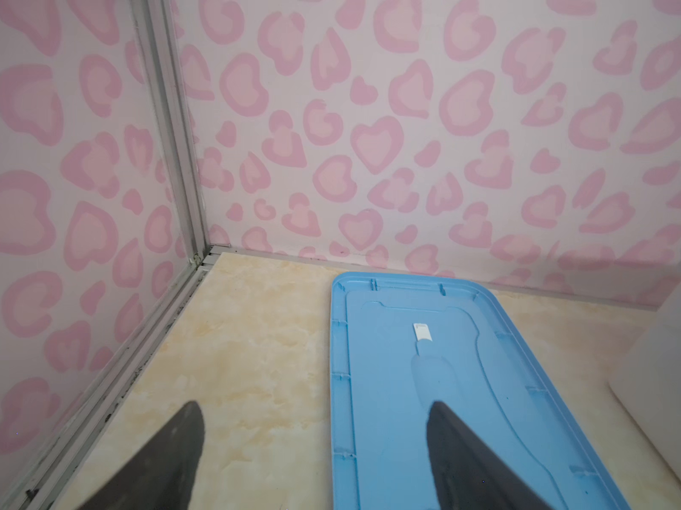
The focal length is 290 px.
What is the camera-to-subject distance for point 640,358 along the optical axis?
1.081 feet

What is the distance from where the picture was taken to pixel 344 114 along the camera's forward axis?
0.40 m

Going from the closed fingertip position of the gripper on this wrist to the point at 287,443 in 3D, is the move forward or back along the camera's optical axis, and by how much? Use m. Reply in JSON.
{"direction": "forward", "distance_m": 0.176}

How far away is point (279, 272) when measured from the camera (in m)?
0.46

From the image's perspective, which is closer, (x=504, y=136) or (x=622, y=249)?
(x=504, y=136)

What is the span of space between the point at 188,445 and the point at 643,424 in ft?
1.46

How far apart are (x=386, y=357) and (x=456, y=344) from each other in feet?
0.32

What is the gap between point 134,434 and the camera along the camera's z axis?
253 millimetres

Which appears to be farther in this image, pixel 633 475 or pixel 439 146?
pixel 439 146

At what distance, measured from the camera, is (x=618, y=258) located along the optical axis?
495 mm

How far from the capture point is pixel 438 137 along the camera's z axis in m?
0.41

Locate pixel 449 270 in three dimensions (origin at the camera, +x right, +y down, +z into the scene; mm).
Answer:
(189, 25, 526)

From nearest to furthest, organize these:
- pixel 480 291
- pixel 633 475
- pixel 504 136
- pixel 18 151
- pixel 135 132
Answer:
pixel 18 151
pixel 633 475
pixel 135 132
pixel 504 136
pixel 480 291

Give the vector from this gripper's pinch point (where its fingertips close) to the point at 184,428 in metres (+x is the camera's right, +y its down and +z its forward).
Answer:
(-0.034, -0.004, -0.016)

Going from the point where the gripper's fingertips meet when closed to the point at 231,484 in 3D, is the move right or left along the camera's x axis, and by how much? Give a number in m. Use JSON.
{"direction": "left", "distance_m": 0.084}

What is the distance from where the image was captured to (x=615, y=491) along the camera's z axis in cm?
27.1

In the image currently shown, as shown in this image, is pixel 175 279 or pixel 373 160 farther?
pixel 175 279

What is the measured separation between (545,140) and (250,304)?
1.485 feet

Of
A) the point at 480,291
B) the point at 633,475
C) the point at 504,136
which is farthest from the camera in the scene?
the point at 480,291

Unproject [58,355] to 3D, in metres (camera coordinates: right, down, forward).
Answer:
(-0.305, 0.102, 0.277)

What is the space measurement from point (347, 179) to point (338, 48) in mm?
161

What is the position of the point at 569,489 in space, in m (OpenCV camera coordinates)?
(0.200, 0.194, 0.275)

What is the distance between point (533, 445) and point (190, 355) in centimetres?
37.3

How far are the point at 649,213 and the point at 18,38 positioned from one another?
754 mm

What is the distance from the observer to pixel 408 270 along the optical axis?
1.743 feet

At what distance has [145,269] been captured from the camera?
0.40 meters

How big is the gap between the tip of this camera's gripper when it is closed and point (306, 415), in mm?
227
